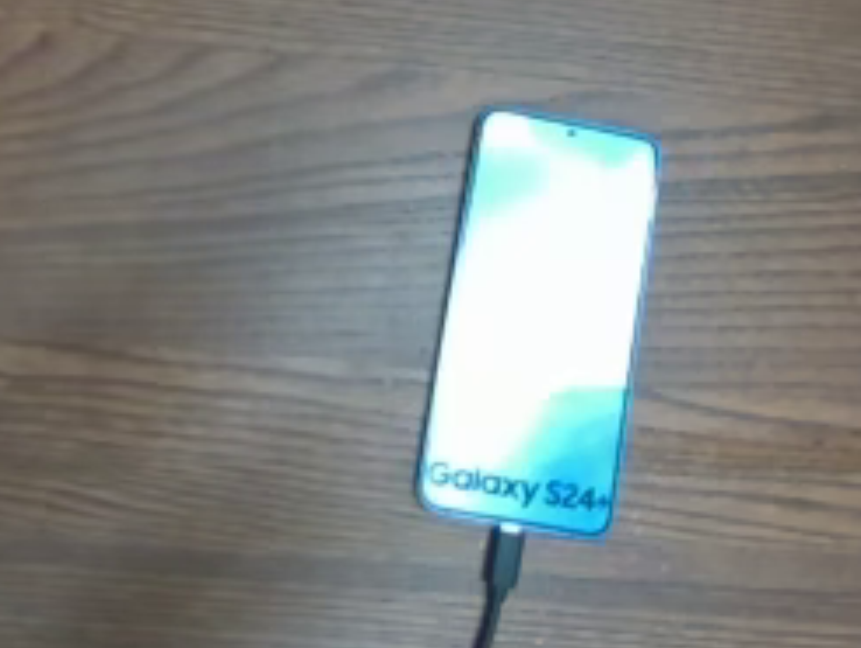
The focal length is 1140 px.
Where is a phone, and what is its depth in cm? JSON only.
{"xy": [526, 443], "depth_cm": 43.2}
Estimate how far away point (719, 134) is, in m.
0.473
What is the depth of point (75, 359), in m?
0.429
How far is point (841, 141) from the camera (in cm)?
47.8
